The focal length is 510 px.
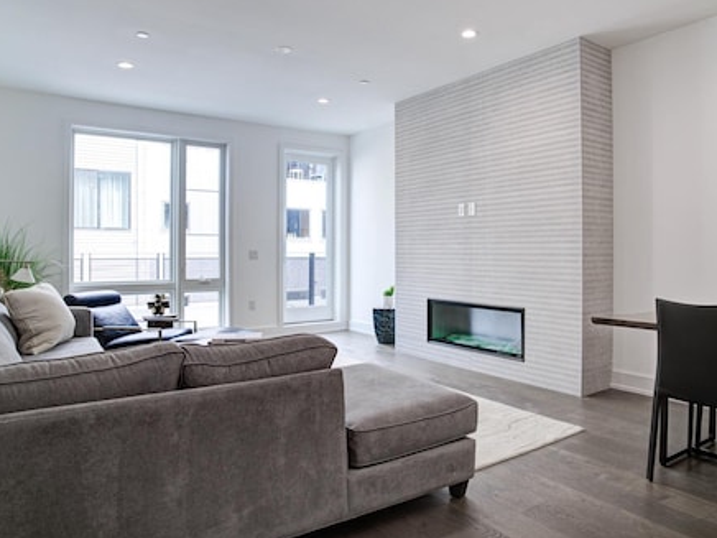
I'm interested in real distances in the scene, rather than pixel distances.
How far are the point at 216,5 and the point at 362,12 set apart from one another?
99 centimetres

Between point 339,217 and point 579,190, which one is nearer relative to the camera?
point 579,190

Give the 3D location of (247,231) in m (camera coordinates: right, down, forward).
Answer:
(-1.42, -0.50, 6.69)

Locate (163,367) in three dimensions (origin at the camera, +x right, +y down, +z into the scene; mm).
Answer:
(-662, 332, 1807)

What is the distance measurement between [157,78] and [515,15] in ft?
11.0

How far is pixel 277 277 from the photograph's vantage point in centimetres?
694

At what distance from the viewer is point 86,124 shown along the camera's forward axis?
18.8ft

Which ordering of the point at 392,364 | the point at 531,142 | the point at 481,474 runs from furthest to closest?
1. the point at 392,364
2. the point at 531,142
3. the point at 481,474

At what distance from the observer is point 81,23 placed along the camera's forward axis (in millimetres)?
3725

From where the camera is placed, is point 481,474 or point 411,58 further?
point 411,58

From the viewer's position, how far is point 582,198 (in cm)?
398

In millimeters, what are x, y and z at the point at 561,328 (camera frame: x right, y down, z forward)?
(1661, 476, 4175)

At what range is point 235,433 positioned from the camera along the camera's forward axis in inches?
71.6

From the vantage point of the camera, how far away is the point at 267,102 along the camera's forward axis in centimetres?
575

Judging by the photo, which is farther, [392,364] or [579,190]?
[392,364]

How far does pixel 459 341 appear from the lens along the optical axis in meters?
5.27

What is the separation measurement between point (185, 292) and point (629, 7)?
539 cm

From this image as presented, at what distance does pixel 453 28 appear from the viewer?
374 centimetres

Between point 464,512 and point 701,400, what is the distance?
1.24 meters

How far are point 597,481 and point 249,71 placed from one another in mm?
4201

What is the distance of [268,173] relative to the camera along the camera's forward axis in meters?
6.81

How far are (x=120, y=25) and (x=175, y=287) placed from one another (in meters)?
3.31

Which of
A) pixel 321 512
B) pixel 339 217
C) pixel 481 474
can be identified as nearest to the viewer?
pixel 321 512
